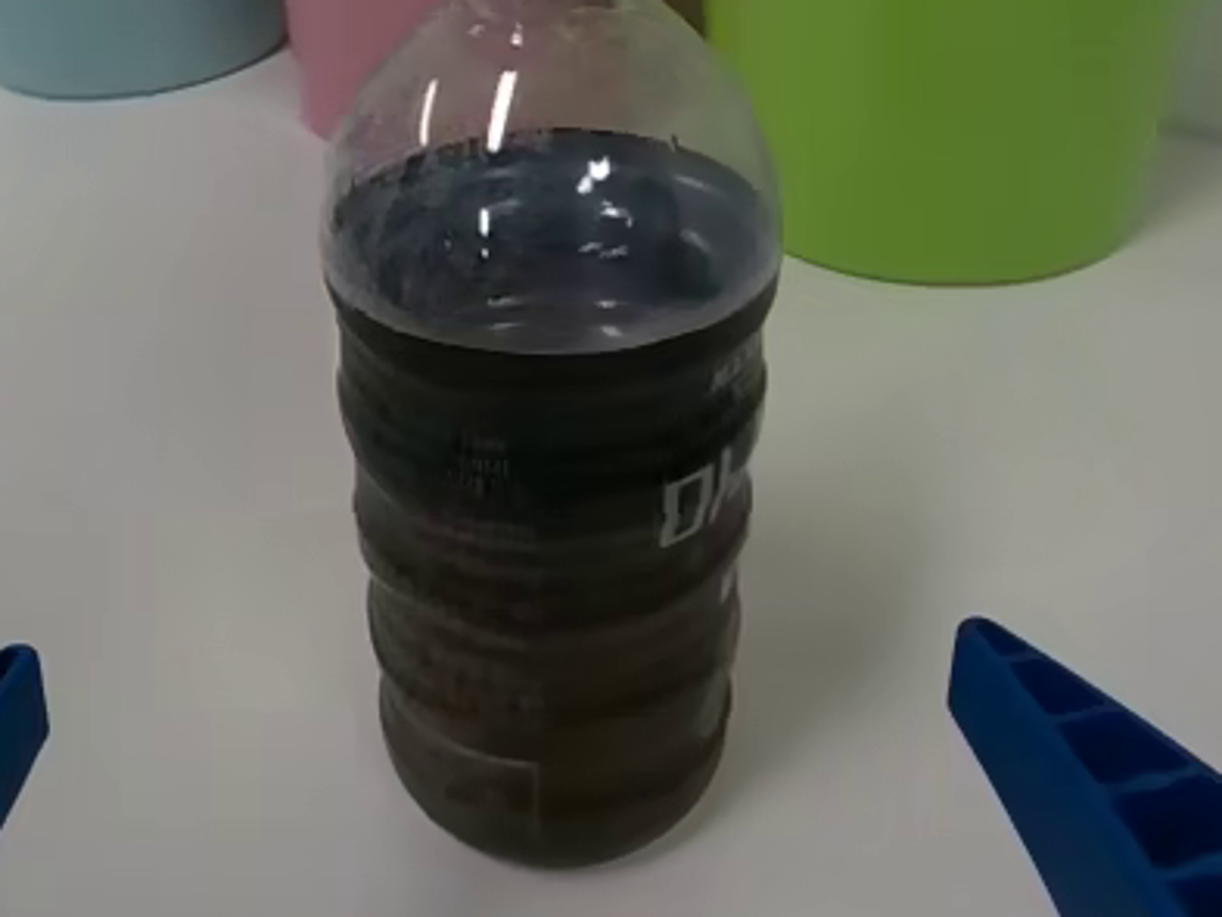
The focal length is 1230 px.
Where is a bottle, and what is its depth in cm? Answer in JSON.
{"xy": [555, 346], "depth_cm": 16.0}
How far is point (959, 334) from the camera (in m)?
0.364
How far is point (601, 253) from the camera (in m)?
0.159
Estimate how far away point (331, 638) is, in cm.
27.5
